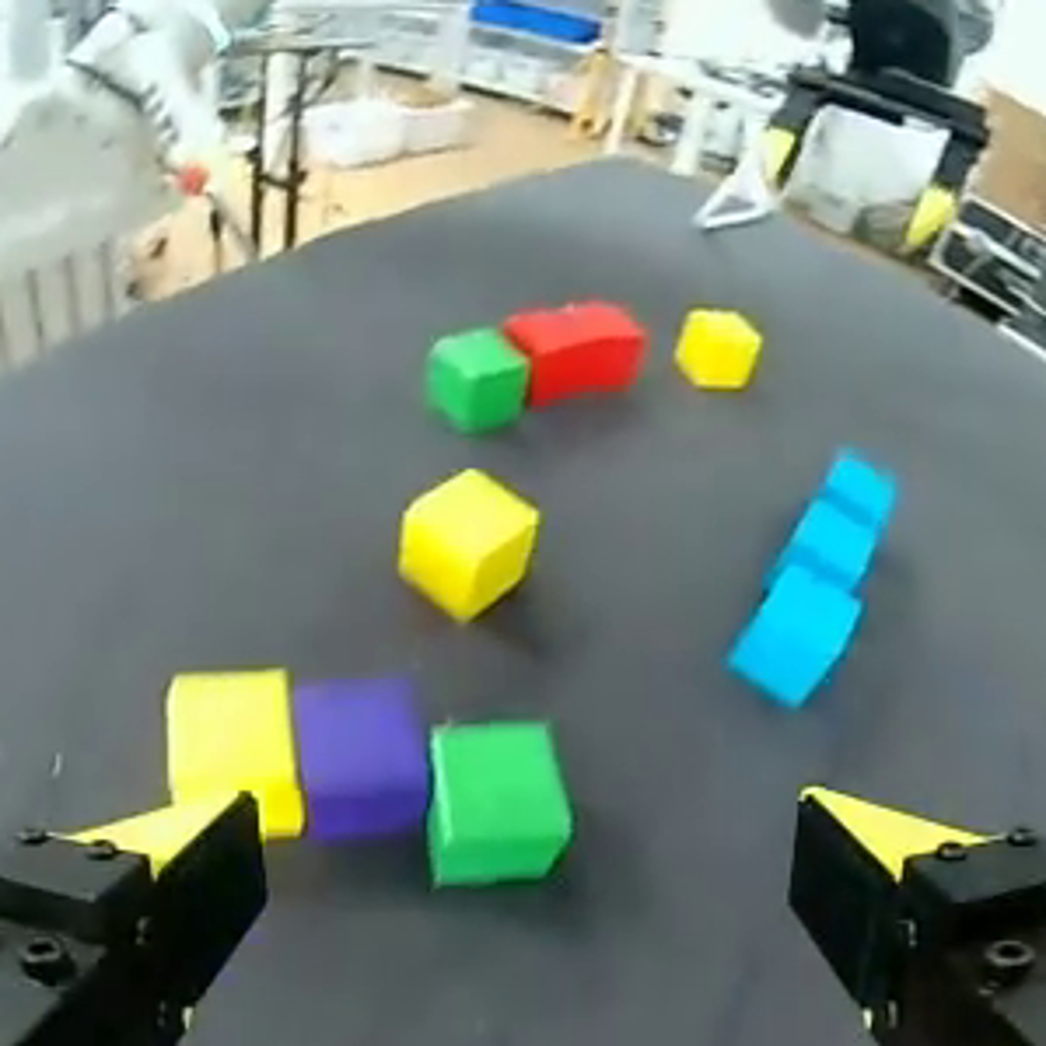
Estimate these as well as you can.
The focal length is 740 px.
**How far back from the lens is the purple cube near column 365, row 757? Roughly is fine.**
0.16 metres

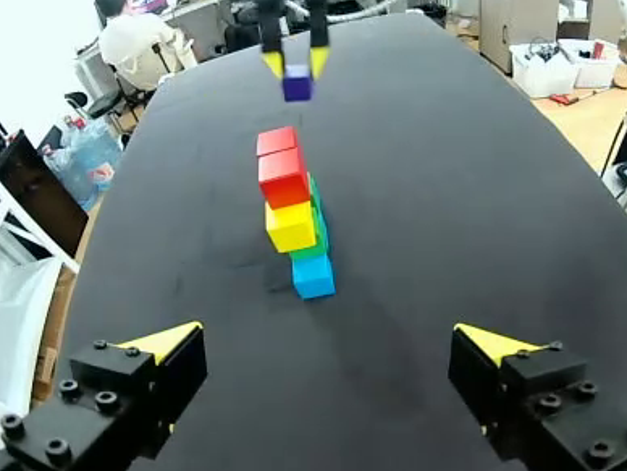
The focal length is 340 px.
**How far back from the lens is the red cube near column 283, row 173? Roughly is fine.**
0.24 metres

